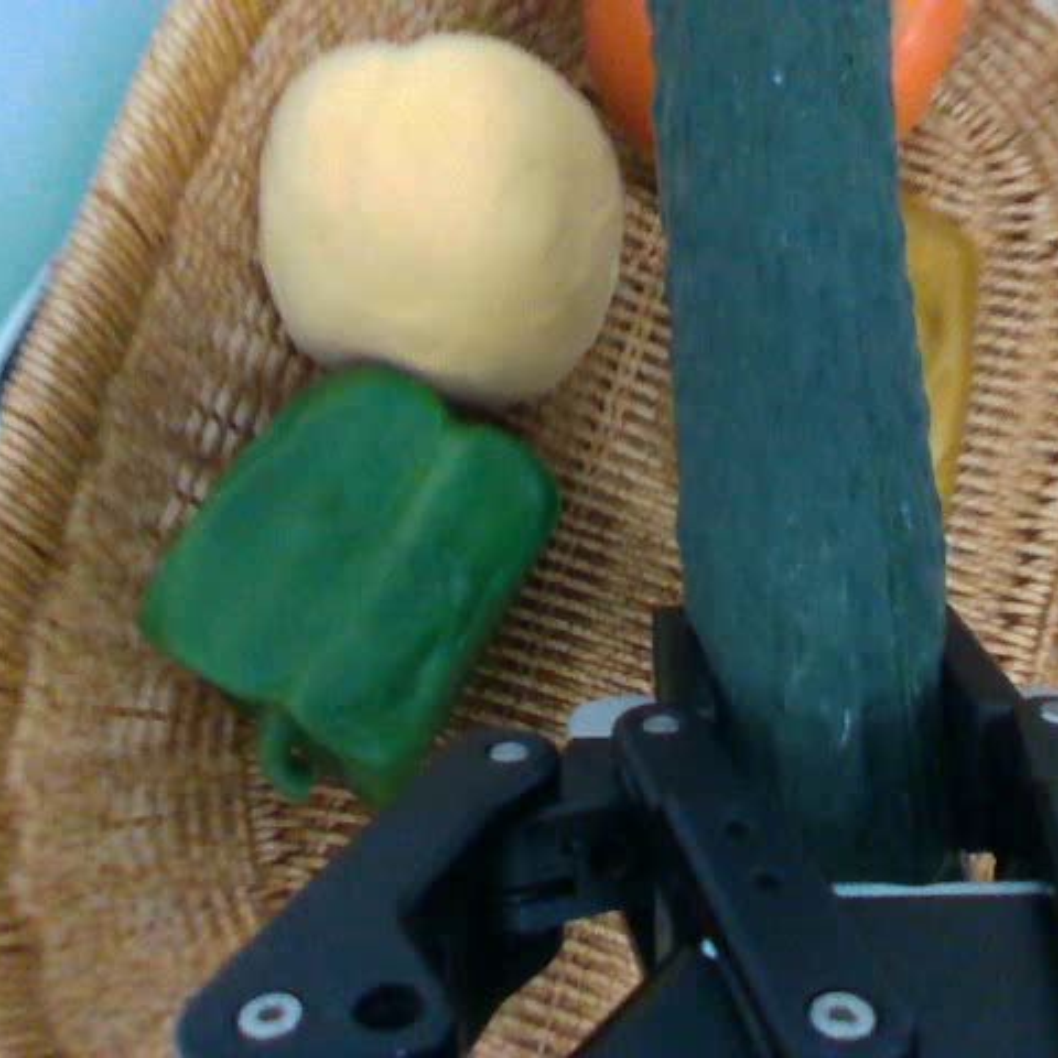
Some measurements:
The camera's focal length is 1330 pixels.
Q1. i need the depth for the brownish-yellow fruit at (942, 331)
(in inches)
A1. 10.8 inches

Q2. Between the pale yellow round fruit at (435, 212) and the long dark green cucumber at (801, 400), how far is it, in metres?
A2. 0.125 metres

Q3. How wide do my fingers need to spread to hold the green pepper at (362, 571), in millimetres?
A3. 62 millimetres

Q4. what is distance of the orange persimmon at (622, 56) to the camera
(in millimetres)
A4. 290 millimetres

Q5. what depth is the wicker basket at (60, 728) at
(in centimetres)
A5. 28.1 centimetres

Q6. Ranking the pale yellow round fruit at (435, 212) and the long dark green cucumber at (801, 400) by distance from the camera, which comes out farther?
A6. the pale yellow round fruit

